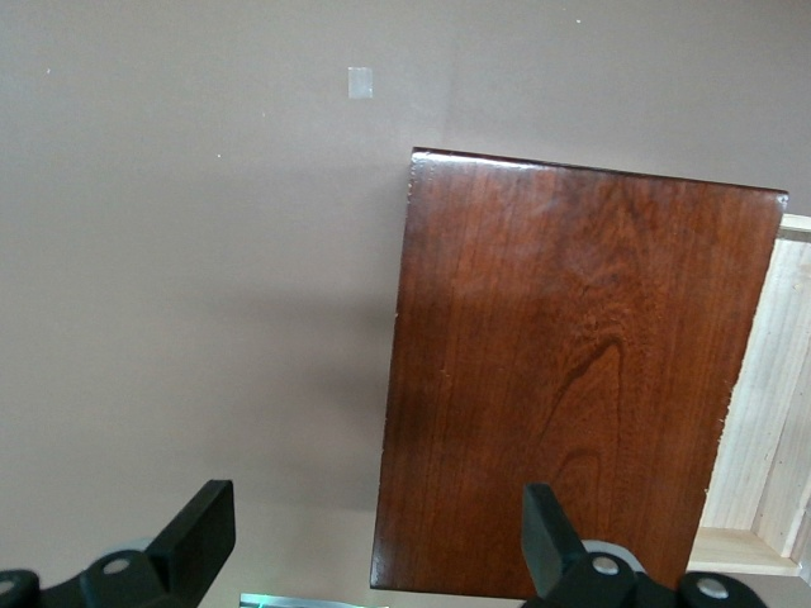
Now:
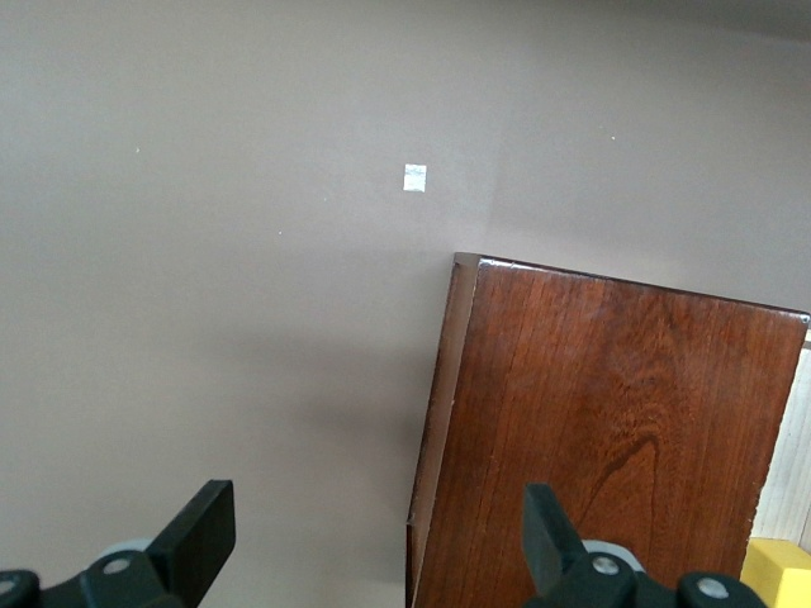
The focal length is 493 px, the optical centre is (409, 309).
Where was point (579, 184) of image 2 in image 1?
[543, 78]
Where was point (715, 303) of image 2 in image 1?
[681, 186]
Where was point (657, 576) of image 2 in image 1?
[625, 484]
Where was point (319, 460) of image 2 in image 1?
[287, 395]
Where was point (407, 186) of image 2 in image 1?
[352, 94]
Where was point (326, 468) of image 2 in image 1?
[294, 402]
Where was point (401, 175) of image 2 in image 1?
[344, 81]
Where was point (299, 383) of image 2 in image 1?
[257, 316]
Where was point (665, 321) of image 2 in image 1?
[626, 209]
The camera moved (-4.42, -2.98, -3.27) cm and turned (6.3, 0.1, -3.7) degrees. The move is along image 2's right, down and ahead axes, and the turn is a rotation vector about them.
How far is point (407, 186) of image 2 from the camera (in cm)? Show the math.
In image 1: (352, 94)
Lens distortion: small
With the camera's turn undone = (352, 94) rotated by (-6.3, -0.1, 3.7) degrees = (365, 153)
Shift in x = 365 - 407 = -42 px
Pixels from centre = 365 - 409 = -44 px
Depth = (focal length * move right - pixels from centre * move ahead) / shift = (493 * (-4.42) - (-44) * (-3.27)) / (-42) = (-2179.06 - 143.88) / (-42) = -2322.94 / (-42) = 55.3 cm
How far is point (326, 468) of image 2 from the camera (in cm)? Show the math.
In image 1: (294, 402)
Lens distortion: small
With the camera's turn undone = (294, 402) rotated by (-6.3, -0.1, 3.7) degrees = (282, 452)
Shift in x = 282 - 326 = -44 px
Pixels from centre = 282 - 409 = -127 px
Depth = (focal length * move right - pixels from centre * move ahead) / shift = (493 * (-4.42) - (-127) * (-3.27)) / (-44) = (-2179.06 - 415.29) / (-44) = -2594.35 / (-44) = 59.0 cm
